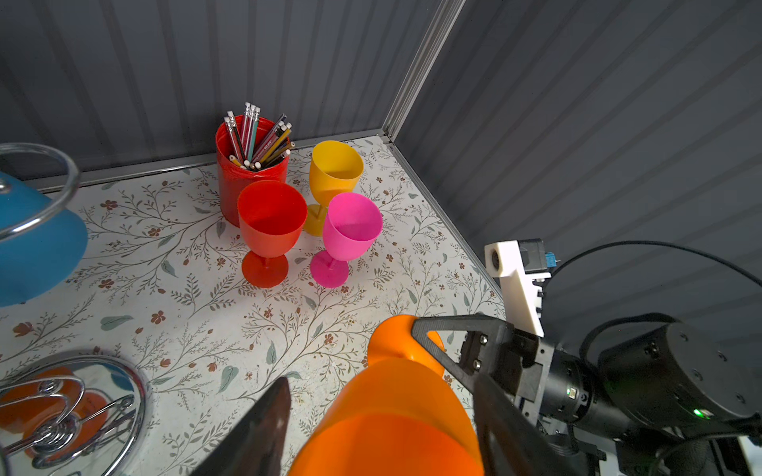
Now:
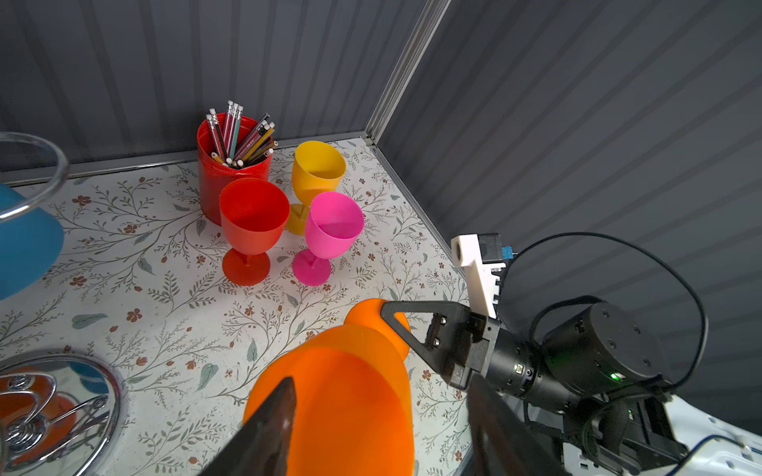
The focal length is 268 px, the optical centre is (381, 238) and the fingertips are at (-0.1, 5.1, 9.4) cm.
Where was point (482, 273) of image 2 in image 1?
[524, 284]
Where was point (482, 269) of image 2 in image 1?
[524, 280]
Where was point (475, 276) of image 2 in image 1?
[516, 287]
